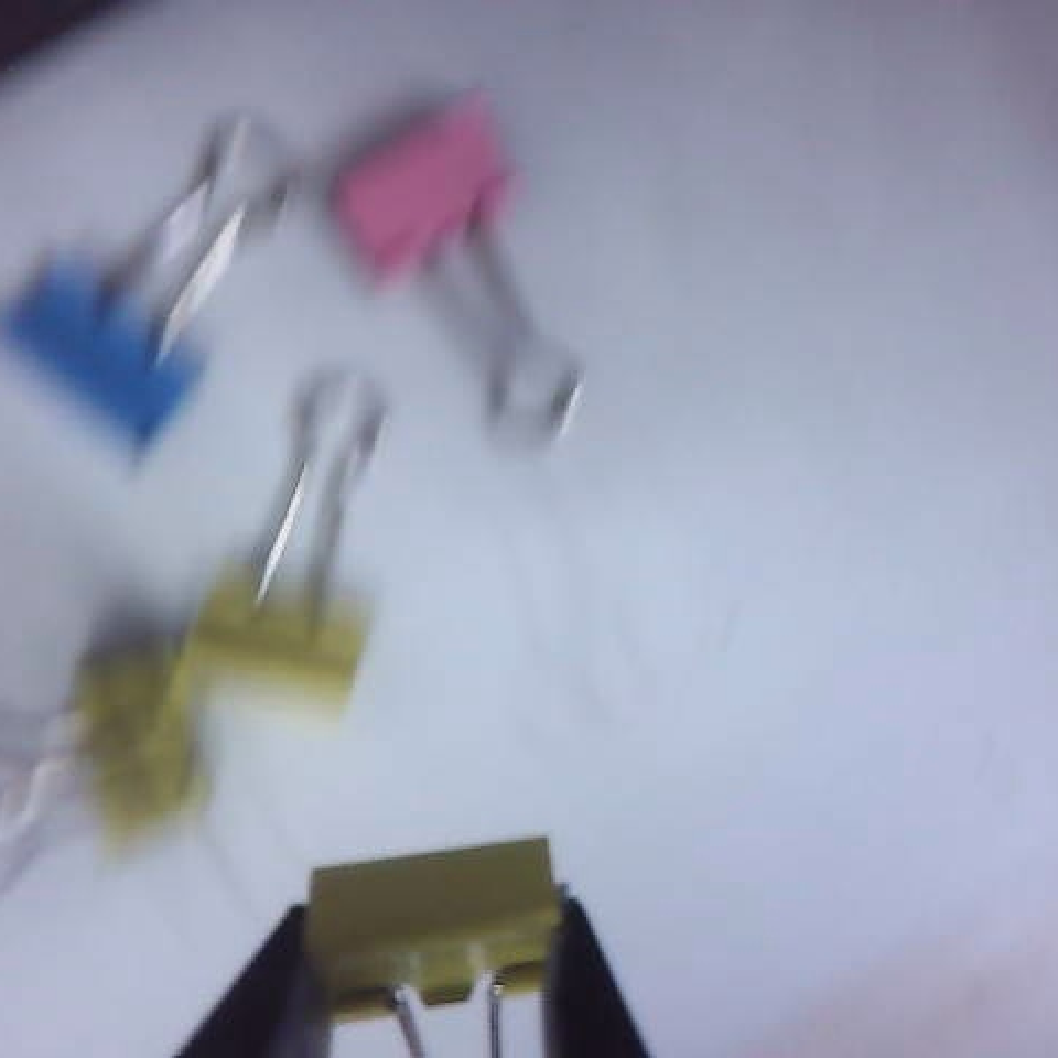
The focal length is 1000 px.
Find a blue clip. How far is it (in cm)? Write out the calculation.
Location: (82, 331)
Edge pixels: (33, 287), (175, 409)
Span in pixels = sqrt((175 - 33)^2 + (409 - 287)^2) = 187 px
Real span: about 2.7 cm
Depth = focal length * real span / span in pixels = 1000 * 2.7 / 187 = 14.4 cm
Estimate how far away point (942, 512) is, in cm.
17.4
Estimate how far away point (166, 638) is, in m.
0.157
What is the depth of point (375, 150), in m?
0.155
